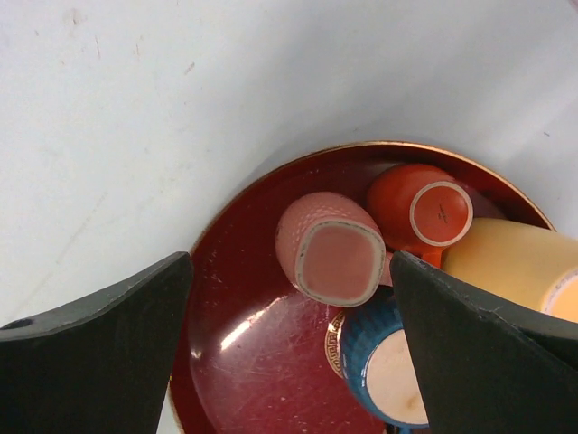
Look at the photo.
Between the red plate at (254,372) and the pink cup at (330,248), the object the gripper's fingertips would have to travel a shorter distance to reach is the pink cup.
In image terms, to be aligned with the gripper, the orange cup at (422,212) must travel to the left.
the on-screen vertical direction for getting the orange cup at (422,212) to the red plate at (254,372) is down
